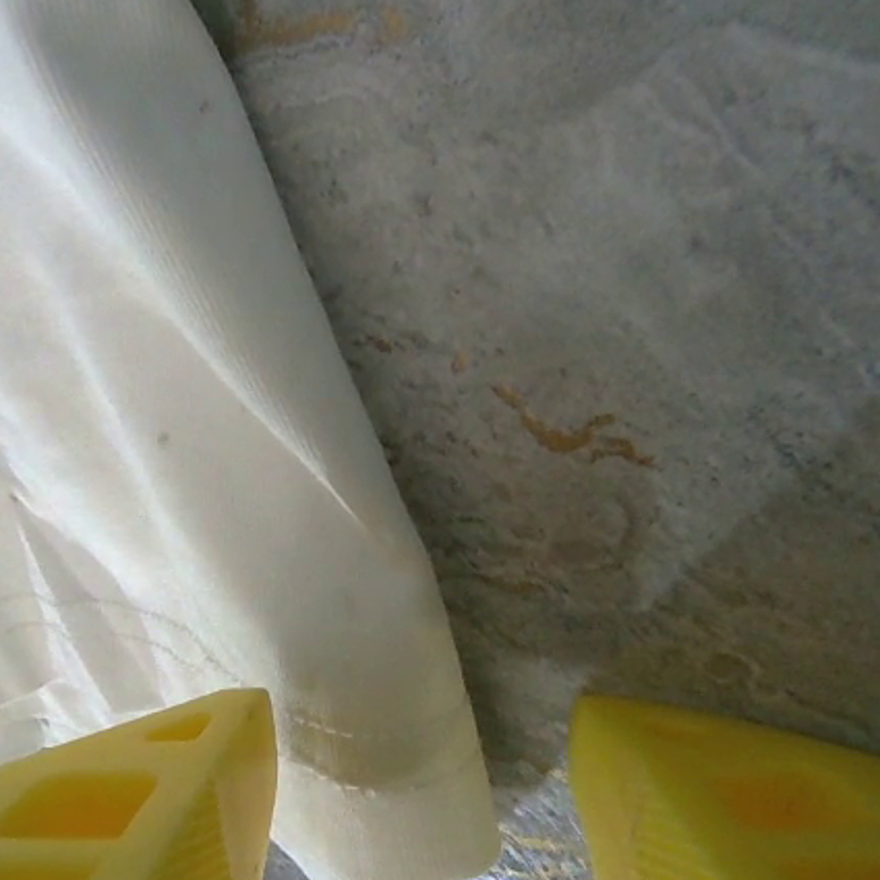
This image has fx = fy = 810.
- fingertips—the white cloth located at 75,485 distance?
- My estimate: 2.5 in.
